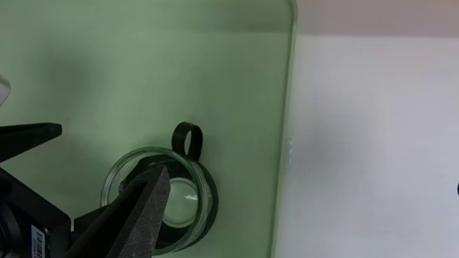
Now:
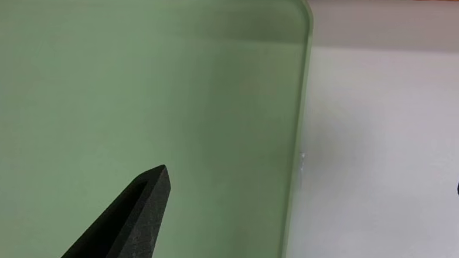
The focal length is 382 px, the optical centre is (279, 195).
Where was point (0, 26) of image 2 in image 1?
out of view
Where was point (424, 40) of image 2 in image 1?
[408, 27]
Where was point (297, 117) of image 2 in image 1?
[284, 104]
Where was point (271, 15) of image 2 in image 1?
[257, 5]
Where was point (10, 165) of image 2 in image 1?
hidden
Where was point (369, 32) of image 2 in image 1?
[353, 20]
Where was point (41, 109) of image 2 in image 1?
[33, 100]
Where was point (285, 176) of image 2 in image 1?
[273, 162]
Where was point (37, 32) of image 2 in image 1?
[29, 25]
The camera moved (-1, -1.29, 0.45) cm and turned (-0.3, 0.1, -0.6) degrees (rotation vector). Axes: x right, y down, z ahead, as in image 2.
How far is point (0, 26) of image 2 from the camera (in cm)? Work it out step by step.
In image 1: out of view, so can't triangulate
Depth by eye ≈ 34.4 cm
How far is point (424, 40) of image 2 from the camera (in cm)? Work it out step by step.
In image 1: (408, 27)
Lens distortion: small
Corrected for the turn = (408, 27) rotated by (0.3, -0.1, 0.6) degrees = (409, 26)
Disparity in x = 409 - 424 = -15 px
Pixels from centre = 409 - 279 = 130 px
Depth = (focal length × move right - pixels from centre × move ahead) / disparity = (382 × (-1) - 130 × 0.45) / (-15) = (-382 - 58.5) / (-15) = -440.5 / (-15) = 29.4 cm
